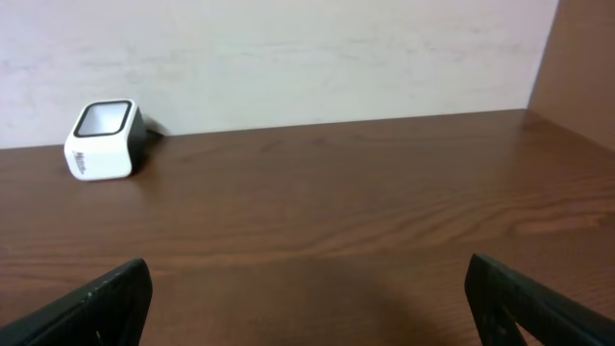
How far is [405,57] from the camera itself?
0.564 meters

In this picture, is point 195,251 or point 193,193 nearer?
point 195,251

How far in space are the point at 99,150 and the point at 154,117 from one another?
0.498 ft

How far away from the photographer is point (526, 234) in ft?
1.096

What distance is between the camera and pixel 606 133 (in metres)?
0.487

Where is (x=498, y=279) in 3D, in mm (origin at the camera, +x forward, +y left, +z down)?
(80, -50, 28)

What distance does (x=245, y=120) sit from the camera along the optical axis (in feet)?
1.946

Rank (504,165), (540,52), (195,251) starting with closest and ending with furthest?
(195,251) → (504,165) → (540,52)

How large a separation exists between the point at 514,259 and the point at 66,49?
0.686 m

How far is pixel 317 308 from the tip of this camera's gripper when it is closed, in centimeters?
19.1

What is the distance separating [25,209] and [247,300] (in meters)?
0.348

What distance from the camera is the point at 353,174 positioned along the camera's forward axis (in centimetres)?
44.9

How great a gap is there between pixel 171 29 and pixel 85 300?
530mm

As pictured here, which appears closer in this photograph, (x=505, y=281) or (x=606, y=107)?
(x=505, y=281)

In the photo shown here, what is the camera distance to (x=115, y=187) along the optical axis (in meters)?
0.442

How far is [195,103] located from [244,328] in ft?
1.406

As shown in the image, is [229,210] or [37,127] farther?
[37,127]

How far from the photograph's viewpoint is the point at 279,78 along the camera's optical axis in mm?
560

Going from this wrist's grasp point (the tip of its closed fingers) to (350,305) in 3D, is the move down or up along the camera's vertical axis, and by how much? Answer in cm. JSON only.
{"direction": "down", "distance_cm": 8.0}

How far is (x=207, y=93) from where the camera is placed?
1.834 ft

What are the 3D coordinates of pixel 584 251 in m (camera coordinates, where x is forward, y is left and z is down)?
(0.310, -0.281, 0.080)

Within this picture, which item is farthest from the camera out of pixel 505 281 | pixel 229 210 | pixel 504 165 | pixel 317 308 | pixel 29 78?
pixel 29 78

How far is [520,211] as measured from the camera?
366mm

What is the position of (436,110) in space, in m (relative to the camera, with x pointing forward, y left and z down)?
(0.624, -0.265, -0.124)

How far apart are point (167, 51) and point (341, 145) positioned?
0.331 meters

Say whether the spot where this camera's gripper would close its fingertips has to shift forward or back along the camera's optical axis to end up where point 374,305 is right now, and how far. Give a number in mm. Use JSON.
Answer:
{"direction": "forward", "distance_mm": 172}

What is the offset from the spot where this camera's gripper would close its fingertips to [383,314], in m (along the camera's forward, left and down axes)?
(0.165, -0.066, 0.085)
